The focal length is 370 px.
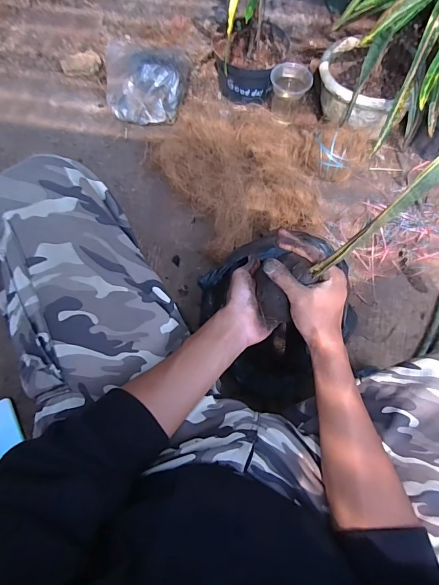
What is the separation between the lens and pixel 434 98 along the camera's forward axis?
0.649 m

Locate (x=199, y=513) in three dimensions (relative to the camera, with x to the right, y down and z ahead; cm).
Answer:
(-1.8, 20.0, 33.6)

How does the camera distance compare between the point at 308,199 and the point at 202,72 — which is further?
the point at 202,72

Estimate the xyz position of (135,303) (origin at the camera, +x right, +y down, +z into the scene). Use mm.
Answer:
(-97, 12, 430)

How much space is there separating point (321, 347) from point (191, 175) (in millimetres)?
505

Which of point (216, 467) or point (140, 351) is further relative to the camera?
point (140, 351)

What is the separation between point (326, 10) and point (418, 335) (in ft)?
2.896

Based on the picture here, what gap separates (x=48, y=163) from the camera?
411 mm

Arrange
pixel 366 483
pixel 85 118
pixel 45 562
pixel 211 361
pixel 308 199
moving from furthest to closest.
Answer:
pixel 85 118
pixel 308 199
pixel 211 361
pixel 366 483
pixel 45 562

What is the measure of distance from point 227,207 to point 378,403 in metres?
0.460

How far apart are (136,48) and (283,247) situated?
70.1 centimetres

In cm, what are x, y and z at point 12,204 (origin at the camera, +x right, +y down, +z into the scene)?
(-22.7, -9.6, 40.9)

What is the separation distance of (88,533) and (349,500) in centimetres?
22.6

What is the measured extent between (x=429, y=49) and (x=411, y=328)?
49.6cm

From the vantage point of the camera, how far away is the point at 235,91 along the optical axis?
0.836 m

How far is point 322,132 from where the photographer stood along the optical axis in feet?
2.485

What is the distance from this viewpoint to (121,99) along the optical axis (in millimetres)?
862

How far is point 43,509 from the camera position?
0.277 meters

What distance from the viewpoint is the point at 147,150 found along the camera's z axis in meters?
0.840

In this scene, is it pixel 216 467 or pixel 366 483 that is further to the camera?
pixel 216 467

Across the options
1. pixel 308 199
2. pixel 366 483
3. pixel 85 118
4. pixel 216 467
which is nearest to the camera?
pixel 366 483

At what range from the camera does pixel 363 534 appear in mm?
323

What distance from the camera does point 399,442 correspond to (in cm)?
38.5
